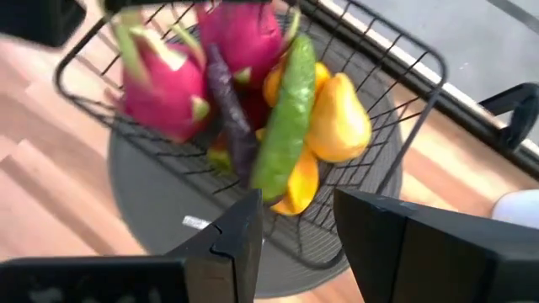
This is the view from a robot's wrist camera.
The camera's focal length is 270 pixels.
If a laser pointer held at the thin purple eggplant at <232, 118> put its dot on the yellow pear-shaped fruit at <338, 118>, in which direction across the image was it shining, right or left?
right
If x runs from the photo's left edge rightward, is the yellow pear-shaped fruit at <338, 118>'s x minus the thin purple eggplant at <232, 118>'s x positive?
yes
